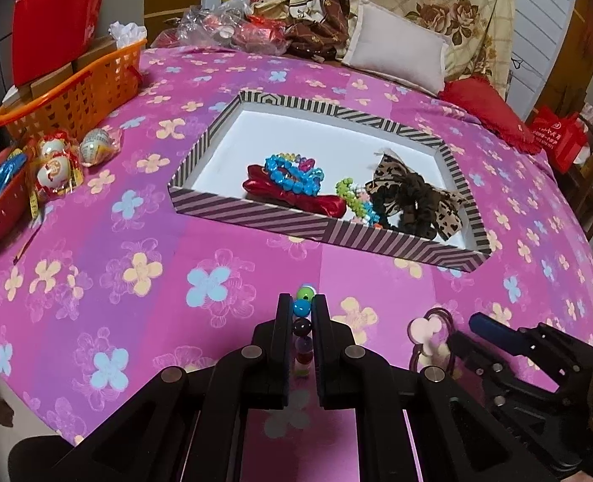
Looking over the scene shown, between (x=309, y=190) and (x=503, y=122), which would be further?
(x=503, y=122)

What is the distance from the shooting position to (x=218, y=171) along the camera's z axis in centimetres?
27.5

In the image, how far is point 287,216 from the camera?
0.702 feet

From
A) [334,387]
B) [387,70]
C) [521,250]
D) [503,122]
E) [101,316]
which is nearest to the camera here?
[334,387]

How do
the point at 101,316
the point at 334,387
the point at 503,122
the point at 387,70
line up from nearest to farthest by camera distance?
1. the point at 334,387
2. the point at 101,316
3. the point at 503,122
4. the point at 387,70

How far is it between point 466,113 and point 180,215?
2.499 ft

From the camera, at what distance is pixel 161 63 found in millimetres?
469

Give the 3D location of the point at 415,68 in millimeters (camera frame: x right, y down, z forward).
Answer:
(435, -632, 720)

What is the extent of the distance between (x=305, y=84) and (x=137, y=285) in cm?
50.0

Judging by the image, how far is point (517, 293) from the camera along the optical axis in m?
0.238

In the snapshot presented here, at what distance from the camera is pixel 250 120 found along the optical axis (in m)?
0.346

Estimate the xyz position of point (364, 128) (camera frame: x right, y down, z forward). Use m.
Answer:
(0.103, -0.172, 0.360)

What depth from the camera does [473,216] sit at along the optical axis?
0.840 ft

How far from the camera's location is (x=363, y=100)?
0.435 metres

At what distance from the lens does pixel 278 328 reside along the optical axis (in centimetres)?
9.1

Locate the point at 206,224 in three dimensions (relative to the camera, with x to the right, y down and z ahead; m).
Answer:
(-0.085, -0.016, 0.233)

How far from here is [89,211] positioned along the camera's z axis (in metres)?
0.220

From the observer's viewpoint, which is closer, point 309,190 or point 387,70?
point 309,190

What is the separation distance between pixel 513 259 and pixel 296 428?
350mm

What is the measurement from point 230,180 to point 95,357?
8.62 inches

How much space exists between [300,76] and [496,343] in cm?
60.3

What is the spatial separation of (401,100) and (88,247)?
64.3 cm
